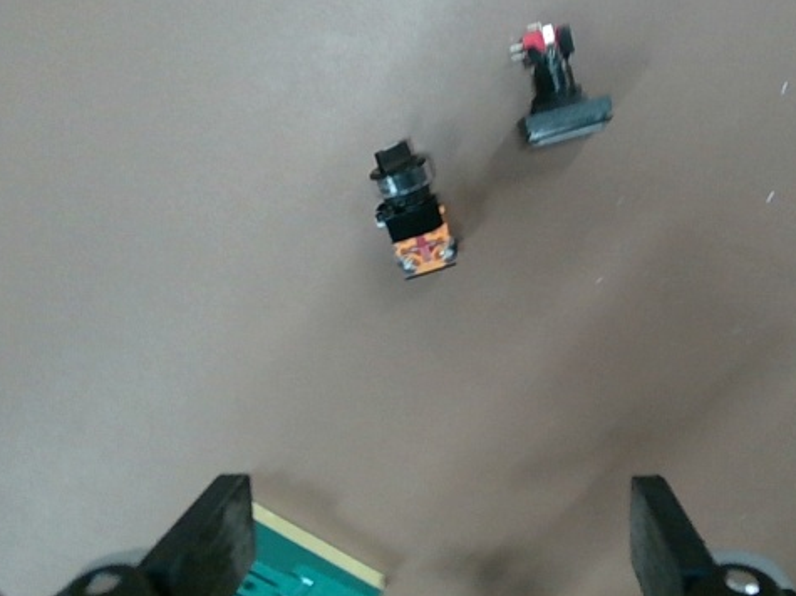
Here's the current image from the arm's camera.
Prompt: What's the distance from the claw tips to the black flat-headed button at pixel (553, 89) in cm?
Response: 26.1 cm

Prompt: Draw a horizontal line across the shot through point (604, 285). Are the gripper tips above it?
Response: no

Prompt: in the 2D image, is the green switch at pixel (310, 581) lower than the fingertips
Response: yes

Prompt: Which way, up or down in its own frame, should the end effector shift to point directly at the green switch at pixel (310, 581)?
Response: down

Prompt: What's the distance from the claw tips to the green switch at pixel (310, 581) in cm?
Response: 34.6 cm

